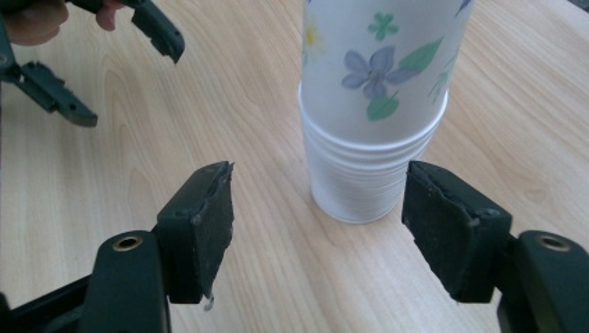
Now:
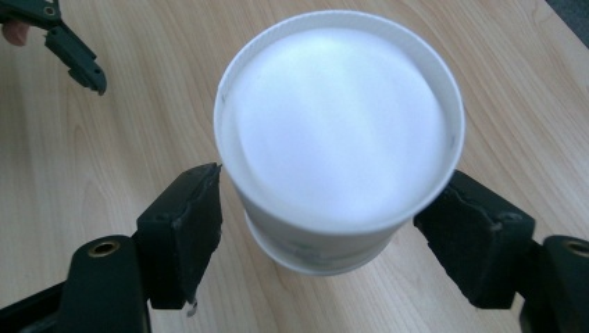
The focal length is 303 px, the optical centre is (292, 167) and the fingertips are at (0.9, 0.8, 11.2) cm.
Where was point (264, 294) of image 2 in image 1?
[313, 253]
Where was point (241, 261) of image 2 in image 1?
[285, 223]
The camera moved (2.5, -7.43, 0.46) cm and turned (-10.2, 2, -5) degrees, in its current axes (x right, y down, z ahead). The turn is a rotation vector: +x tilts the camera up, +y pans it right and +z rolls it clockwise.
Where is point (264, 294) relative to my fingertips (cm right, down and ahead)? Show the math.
In image 1: (313, 253)
Lens distortion: small
Corrected for the turn = (313, 253) rotated by (10.2, -2, 5) degrees = (297, 198)
Parallax in y = 198 - 294 = -96 px
Pixels from centre = 198 - 167 = 31 px
Depth = (focal length * move down - pixels from centre * move ahead) / parallax = (303 * (-7.43) - 31 * 0.46) / (-96) = (-2251.29 - 14.26) / (-96) = -2265.55 / (-96) = 23.6 cm
Right of the camera ≈ -2.2 cm
Down from the camera ≈ 10.0 cm
Offset = (right, down, depth) - fingertips = (-2.2, 10.0, 23.6) - (0.9, 0.8, 11.2) = (-3.1, 9.2, 12.4) cm
Between the fingers? no
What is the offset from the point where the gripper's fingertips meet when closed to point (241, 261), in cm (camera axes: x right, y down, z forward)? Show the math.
In image 1: (285, 223)
Lens distortion: small
Corrected for the turn = (285, 223) rotated by (10.2, -2, 5) degrees = (272, 167)
Parallax in y = 167 - 261 = -94 px
Pixels from centre = 167 - 167 = 0 px
Depth = (focal length * move down - pixels from centre * move ahead) / parallax = (303 * (-7.43) - 0 * 0.46) / (-94) = (-2251.29 - 0) / (-94) = -2251.29 / (-94) = 23.9 cm
Right of the camera = (x - centre x) * depth / focal length = (241 - 292) * 23.9 / 303 = -4.0 cm
Down from the camera = (y - centre y) * depth / focal length = (261 - 167) * 23.9 / 303 = 7.4 cm
Offset = (right, down, depth) - fingertips = (-4.0, 7.4, 23.9) - (0.9, 0.8, 11.2) = (-4.9, 6.6, 12.7) cm
Between the fingers? no
